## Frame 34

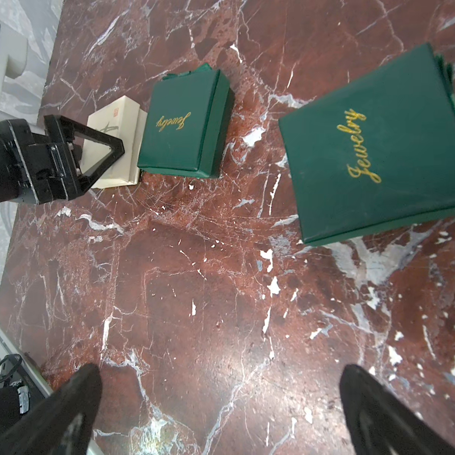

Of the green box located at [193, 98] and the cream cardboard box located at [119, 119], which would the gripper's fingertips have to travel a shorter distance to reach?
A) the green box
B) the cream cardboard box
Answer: A
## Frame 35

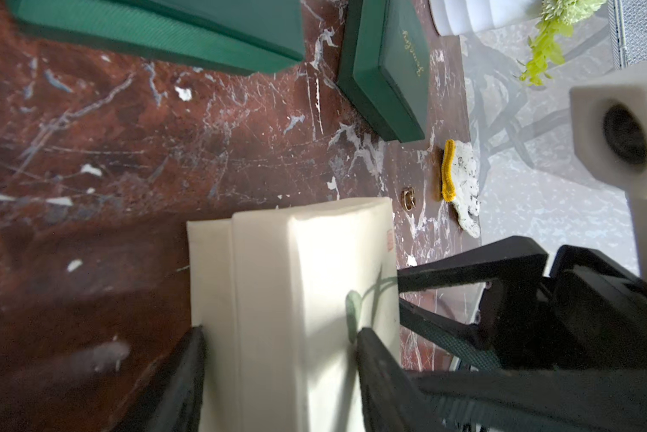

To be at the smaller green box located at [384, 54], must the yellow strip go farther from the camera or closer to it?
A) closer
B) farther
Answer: A
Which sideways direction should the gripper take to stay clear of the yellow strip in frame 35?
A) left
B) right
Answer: A
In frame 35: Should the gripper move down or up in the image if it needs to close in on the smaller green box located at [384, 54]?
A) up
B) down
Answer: A
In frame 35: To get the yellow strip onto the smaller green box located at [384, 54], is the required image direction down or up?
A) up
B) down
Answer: A
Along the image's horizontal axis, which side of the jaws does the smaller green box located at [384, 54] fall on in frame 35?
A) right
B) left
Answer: A
